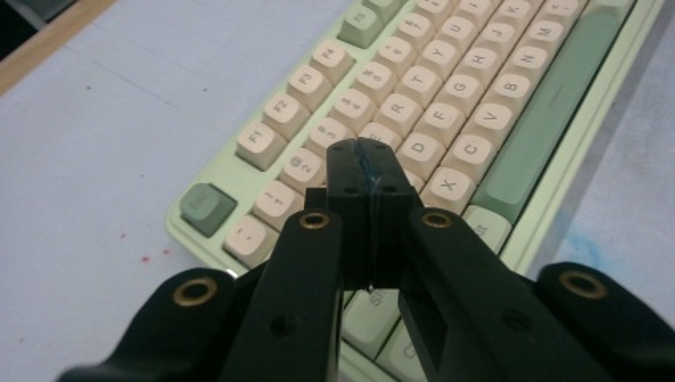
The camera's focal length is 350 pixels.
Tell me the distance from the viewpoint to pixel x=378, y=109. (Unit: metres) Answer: 0.163 m
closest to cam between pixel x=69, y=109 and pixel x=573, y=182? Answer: pixel x=573, y=182
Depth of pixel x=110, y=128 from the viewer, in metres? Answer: 0.238 m
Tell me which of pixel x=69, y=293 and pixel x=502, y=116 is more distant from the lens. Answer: pixel x=69, y=293
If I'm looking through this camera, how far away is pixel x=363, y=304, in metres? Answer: 0.122 m
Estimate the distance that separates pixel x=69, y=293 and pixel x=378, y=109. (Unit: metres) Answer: 0.188 m
